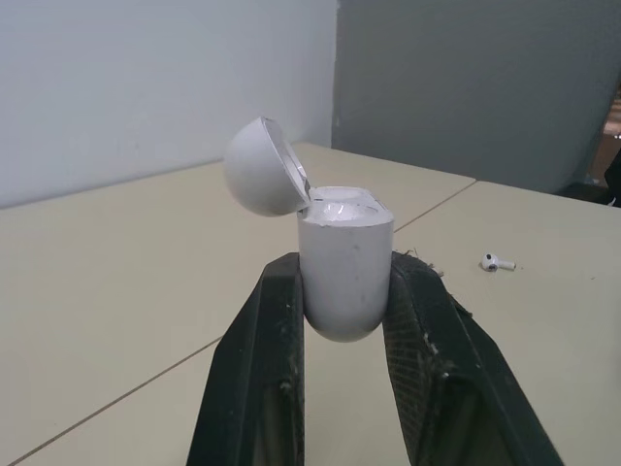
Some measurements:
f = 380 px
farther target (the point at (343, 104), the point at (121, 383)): The point at (343, 104)
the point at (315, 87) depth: 32.0 inches
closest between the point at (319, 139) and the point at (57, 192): The point at (57, 192)
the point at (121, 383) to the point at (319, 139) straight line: 28.0 inches
